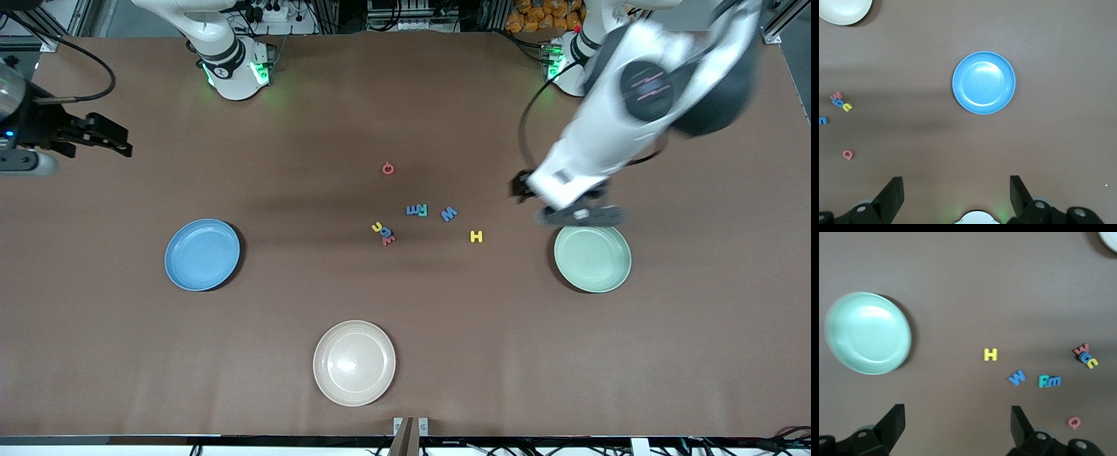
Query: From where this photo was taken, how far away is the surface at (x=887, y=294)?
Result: about 0.433 m
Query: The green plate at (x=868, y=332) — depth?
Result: about 0.448 m
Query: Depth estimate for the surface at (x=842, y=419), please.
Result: about 0.511 m
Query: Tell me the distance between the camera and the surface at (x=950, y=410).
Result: about 0.501 m
